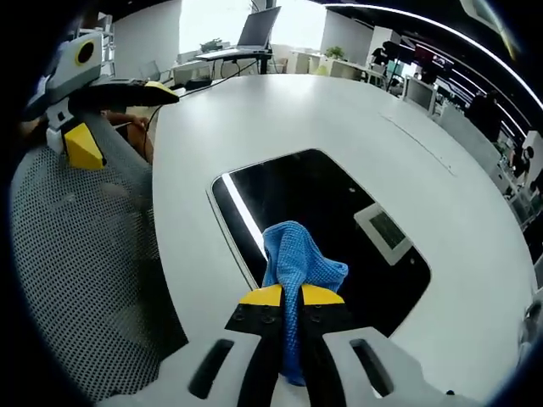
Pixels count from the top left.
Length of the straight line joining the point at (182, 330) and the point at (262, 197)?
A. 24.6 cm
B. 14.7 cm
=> B.
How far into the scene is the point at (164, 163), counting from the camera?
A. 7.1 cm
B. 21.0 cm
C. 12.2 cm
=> B.
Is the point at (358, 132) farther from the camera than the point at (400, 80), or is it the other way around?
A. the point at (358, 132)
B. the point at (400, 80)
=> B.
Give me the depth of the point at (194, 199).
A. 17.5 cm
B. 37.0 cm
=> A.
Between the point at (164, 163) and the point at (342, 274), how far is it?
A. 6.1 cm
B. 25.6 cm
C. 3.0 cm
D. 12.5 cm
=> B.
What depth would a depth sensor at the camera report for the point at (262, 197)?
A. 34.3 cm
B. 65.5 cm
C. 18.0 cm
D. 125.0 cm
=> C.
